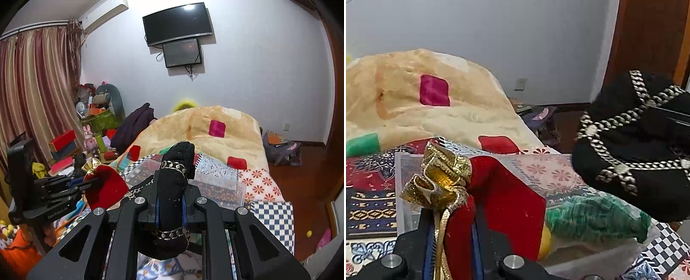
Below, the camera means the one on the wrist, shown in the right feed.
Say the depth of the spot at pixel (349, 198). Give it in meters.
Maybe 0.274 meters.

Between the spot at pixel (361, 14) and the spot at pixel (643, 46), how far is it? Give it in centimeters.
It's about 197.6 centimeters.

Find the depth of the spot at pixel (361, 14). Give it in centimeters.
107.1 centimeters or so.

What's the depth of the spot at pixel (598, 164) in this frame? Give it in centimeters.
The camera is 15.2 centimeters from the spot at pixel (598, 164).

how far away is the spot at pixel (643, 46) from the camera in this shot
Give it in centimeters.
About 184.3 centimeters.

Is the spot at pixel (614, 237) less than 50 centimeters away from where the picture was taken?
yep

